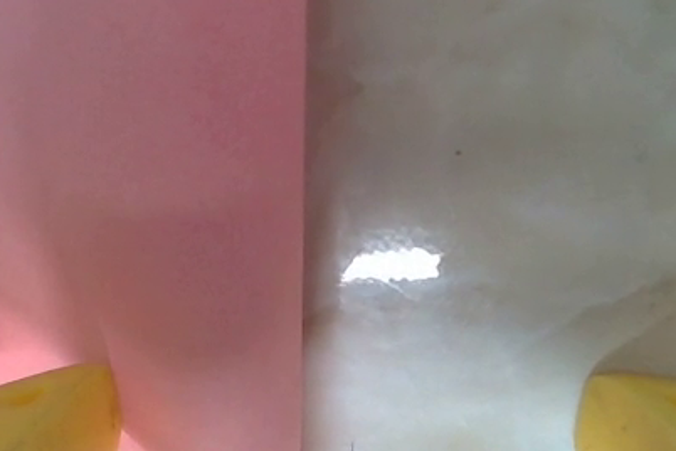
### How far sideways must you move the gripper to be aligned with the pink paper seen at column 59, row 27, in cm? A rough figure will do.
Maybe 4 cm to the left.

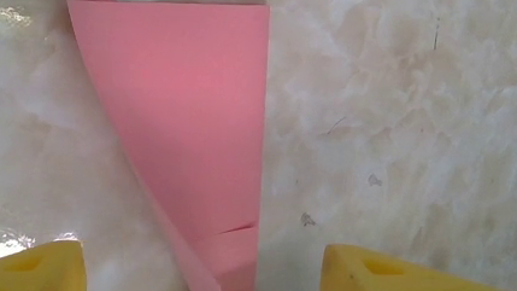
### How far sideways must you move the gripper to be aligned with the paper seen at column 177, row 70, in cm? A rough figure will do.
Maybe 1 cm to the left.

